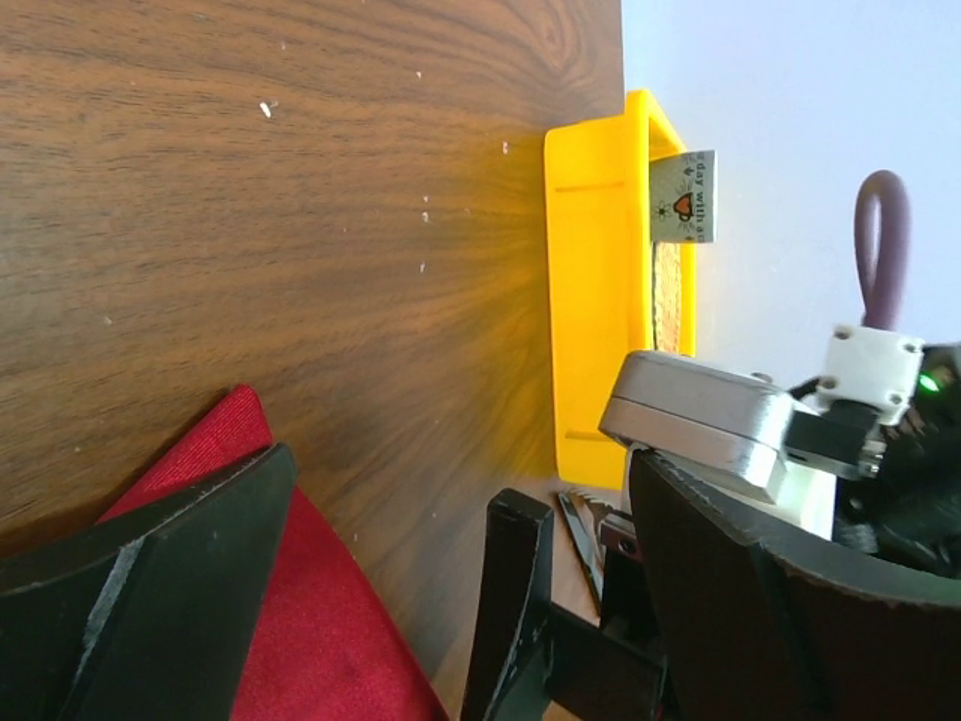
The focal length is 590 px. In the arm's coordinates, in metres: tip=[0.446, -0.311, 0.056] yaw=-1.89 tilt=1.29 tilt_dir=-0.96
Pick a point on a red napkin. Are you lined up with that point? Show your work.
Red napkin: pixel (328, 660)
Spot straight below the gripper: (315, 452)
Error right in the image ≈ 0.005 m
Error up in the image ≈ -0.060 m
Image right, in the arm's axes = (cos(yaw), sin(yaw)) = (cos(-1.89), sin(-1.89)) = (-0.314, -0.949)
Image up, in the arm's axes = (-sin(yaw), cos(yaw)) = (0.949, -0.314)
Move = error right · image right + error up · image up = 0.005 · (-0.314, -0.949) + (-0.060) · (0.949, -0.314) = (-0.059, 0.014) m
Goal = tip + move = (0.446, -0.311) + (-0.059, 0.014) = (0.387, -0.297) m
Distance to move = √((-0.059)² + 0.014²) = 0.061 m
Lined up (within 0.02 m)? 0.061 ≥ 0.02, so no
